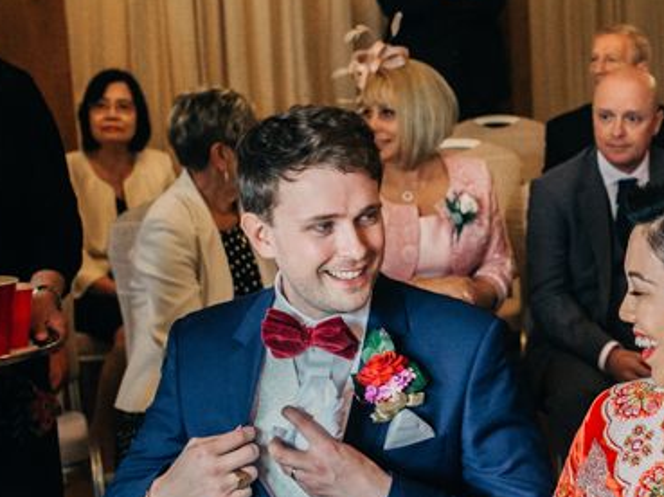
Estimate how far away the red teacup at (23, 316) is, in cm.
266.0
